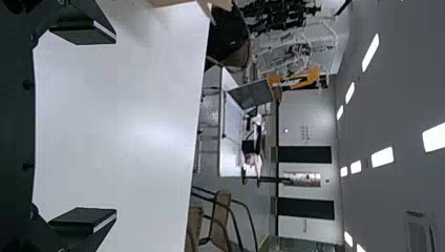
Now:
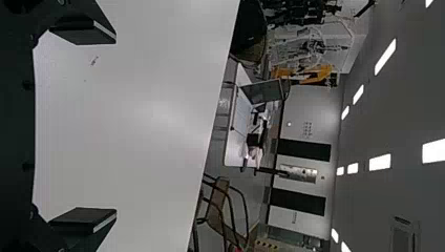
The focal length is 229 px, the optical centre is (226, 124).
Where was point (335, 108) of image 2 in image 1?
[329, 110]
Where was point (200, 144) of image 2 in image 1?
[183, 150]
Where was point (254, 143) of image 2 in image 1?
[250, 150]
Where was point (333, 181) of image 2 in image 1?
[338, 182]
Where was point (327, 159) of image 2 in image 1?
[329, 161]
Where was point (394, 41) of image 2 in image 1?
[376, 36]
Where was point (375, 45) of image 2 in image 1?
[358, 43]
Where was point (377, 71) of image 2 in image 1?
[364, 68]
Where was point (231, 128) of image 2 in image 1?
[222, 136]
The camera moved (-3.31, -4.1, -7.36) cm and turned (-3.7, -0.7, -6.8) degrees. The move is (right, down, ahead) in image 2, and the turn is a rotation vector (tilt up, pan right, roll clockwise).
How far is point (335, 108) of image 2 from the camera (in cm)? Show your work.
Same point in image 1: (329, 110)
Lens distortion: small
Corrected for the turn = (329, 110) rotated by (3.7, 0.7, 6.8) degrees = (335, 108)
Parallax in x = 335 - 335 = 0 px, too small to triangulate
Depth ≈ 794.0 cm
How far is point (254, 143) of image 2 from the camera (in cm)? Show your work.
Same point in image 1: (250, 150)
Lens distortion: small
Corrected for the turn = (250, 150) rotated by (3.7, 0.7, 6.8) degrees = (250, 138)
Parallax in y = 138 - 143 = -5 px, too small to triangulate
Depth ≈ 162.6 cm
